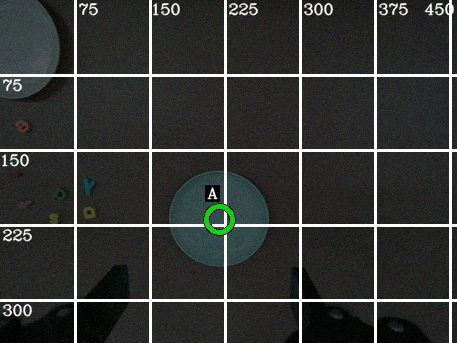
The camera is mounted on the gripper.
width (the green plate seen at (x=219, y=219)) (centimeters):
19.9
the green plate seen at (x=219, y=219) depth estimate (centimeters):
56.6
